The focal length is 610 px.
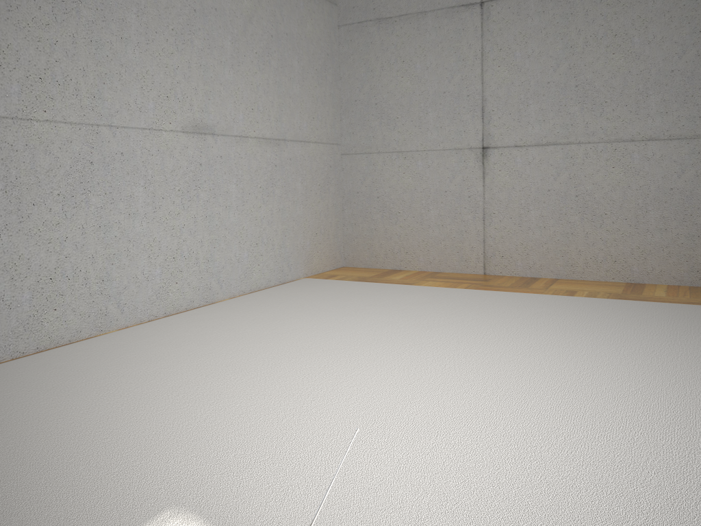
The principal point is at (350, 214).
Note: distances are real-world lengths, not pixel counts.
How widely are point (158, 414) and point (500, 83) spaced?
154 inches

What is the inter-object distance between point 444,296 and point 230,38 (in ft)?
7.95

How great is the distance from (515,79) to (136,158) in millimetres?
3080

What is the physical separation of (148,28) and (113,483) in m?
2.83

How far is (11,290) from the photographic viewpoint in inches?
117

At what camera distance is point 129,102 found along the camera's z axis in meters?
3.60

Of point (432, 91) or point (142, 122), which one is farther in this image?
point (432, 91)

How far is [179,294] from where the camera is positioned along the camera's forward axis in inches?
156

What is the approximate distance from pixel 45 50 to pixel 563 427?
117 inches

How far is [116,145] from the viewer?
11.6ft

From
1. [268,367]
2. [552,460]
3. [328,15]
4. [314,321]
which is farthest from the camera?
[328,15]

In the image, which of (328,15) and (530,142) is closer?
(530,142)

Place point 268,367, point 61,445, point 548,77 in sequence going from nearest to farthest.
point 61,445 < point 268,367 < point 548,77

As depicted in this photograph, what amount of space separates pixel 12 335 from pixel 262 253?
2.05 metres

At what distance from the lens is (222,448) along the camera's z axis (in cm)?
193

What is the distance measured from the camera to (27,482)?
1737 mm

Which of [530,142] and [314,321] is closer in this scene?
[314,321]

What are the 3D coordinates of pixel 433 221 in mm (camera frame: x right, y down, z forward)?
(746, 63, 5426)

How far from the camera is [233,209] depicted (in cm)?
445

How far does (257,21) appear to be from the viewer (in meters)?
4.69

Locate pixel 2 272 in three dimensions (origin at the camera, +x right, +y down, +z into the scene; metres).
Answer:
(-1.69, 0.28, 2.94)

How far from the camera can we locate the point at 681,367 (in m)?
2.62

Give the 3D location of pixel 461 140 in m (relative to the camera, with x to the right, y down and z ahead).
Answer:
(0.96, -0.65, 5.26)
